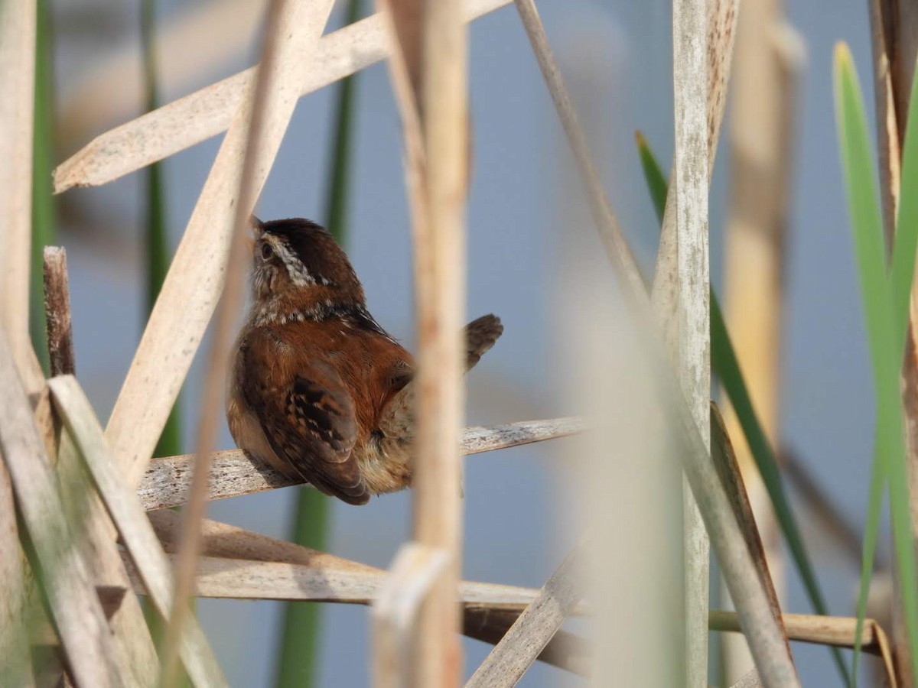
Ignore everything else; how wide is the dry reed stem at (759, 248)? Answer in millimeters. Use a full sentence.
The dry reed stem at (759, 248) is approximately 14 mm in width.
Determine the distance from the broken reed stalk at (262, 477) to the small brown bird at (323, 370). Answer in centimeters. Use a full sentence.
Going straight from the broken reed stalk at (262, 477) to the small brown bird at (323, 370) covers 3.8 cm.
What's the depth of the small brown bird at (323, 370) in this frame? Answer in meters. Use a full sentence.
The small brown bird at (323, 370) appears at a camera distance of 0.361 m.
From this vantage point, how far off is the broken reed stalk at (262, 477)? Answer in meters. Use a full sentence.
The broken reed stalk at (262, 477) is at a depth of 0.331 m.
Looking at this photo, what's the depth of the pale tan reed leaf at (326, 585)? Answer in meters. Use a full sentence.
From the viewpoint of this photo, the pale tan reed leaf at (326, 585) is 0.298 m away.
